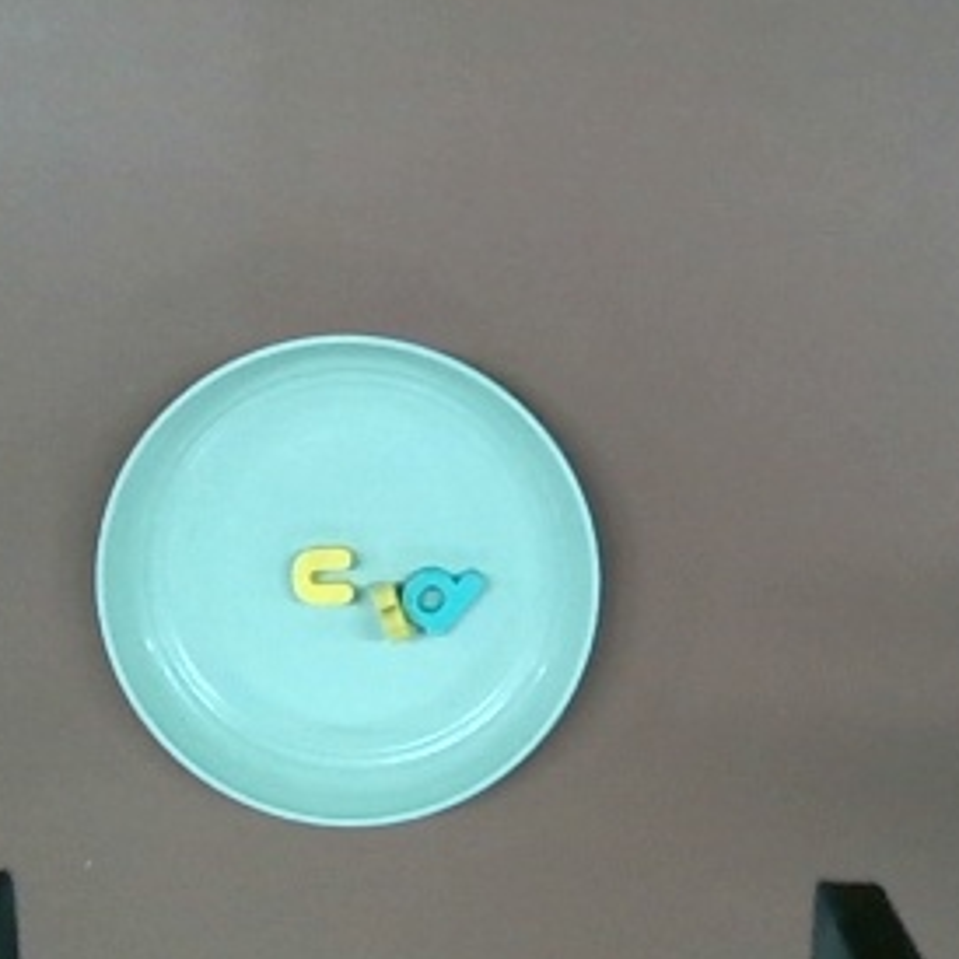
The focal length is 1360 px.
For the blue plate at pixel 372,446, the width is 19.8 cm.
